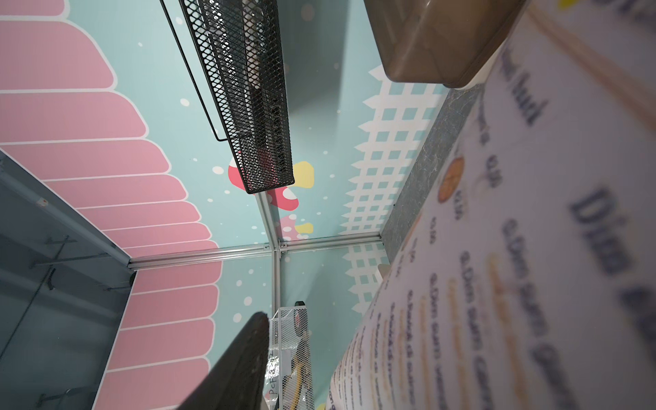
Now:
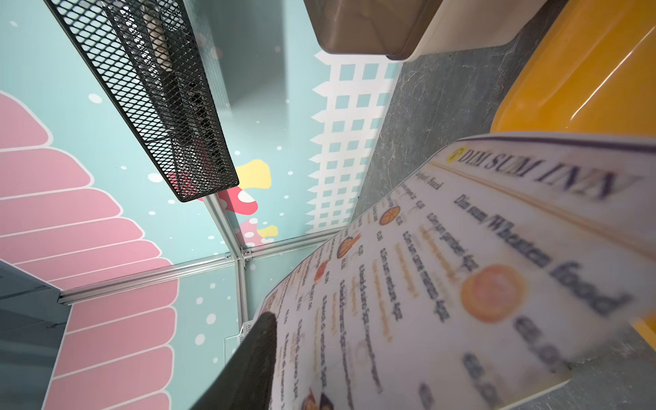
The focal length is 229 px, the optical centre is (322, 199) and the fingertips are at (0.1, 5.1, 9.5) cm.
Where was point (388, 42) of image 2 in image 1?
[446, 73]
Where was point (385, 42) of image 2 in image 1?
[443, 72]
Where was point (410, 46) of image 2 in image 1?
[467, 78]
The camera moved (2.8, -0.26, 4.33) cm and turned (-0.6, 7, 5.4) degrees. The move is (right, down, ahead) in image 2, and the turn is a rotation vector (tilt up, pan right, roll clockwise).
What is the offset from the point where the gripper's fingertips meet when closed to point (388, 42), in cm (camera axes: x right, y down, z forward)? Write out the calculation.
Same point in image 1: (446, 73)
Lens distortion: small
With the camera's turn undone = (446, 73) rotated by (0.6, -7, -5.4) degrees = (401, 67)
Disparity in y = 67 - 42 = 25 px
Pixels from centre = 67 - 199 = -132 px
Depth = (focal length × move down - pixels from centre × move ahead) / disparity = (229 × (-0.26) - (-132) × 4.33) / 25 = (-59.54 - (-571.56)) / 25 = 512.02 / 25 = 20.5 cm
Right of the camera ≈ 5.9 cm
Down from the camera ≈ -13.0 cm
From the fingertips = (right, down, depth) - fingertips = (5.9, -13.0, 20.5) - (0.1, 5.1, 9.5) = (5.8, -18.1, 11.0) cm
Would closing now pinch that exact spot? no
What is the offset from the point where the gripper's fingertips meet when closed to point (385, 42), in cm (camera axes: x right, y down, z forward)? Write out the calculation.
Same point in image 1: (443, 72)
Lens distortion: small
With the camera's turn undone = (443, 72) rotated by (0.6, -7, -5.4) degrees = (398, 66)
Disparity in y = 66 - 42 = 24 px
Pixels from centre = 66 - 199 = -133 px
Depth = (focal length × move down - pixels from centre × move ahead) / disparity = (229 × (-0.26) - (-133) × 4.33) / 24 = (-59.54 - (-575.89)) / 24 = 516.35 / 24 = 21.5 cm
Right of the camera ≈ 5.9 cm
Down from the camera ≈ -13.7 cm
From the fingertips = (right, down, depth) - fingertips = (5.9, -13.7, 21.5) - (0.1, 5.1, 9.5) = (5.8, -18.8, 12.0) cm
Would closing now pinch that exact spot? no
